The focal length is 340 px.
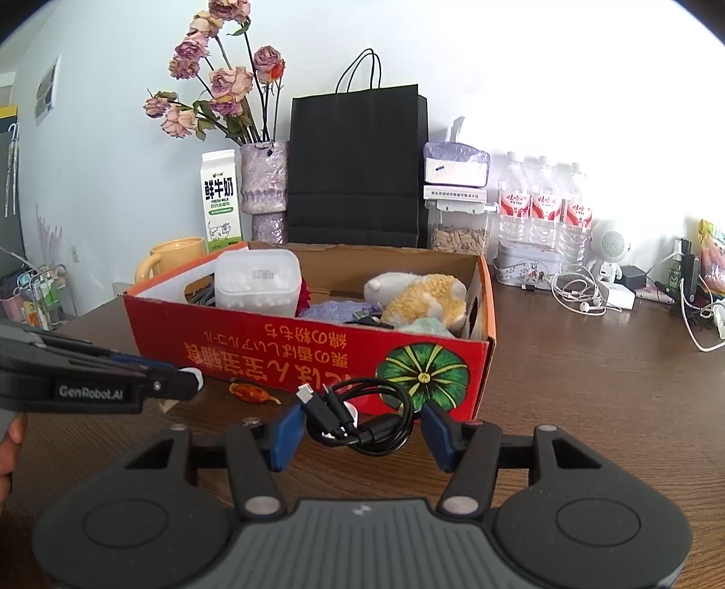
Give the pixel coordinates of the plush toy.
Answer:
(426, 299)

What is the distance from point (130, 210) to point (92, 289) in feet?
1.908

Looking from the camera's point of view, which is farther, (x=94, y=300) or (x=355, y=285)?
(x=94, y=300)

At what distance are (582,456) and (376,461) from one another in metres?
0.143

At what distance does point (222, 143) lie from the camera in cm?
71.1

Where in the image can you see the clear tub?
[258,283]

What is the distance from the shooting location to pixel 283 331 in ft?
0.715

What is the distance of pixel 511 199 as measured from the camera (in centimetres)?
52.4

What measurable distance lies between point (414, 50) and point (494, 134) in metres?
0.238

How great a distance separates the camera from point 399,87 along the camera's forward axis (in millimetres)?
451

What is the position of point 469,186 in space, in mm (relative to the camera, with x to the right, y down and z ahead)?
(165, -217, 474)

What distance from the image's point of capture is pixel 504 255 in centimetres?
49.5

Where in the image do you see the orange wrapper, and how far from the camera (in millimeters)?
(251, 392), 237 millimeters

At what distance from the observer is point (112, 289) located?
1124 millimetres

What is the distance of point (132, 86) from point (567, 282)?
1.367 meters

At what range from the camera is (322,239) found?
61.2 centimetres

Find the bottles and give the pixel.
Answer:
(543, 204)

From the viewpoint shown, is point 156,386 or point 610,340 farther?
point 610,340

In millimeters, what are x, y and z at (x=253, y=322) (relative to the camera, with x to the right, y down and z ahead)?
(-75, -3, 222)

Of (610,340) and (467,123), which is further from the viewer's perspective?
(467,123)

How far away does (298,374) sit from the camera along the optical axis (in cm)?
23.2
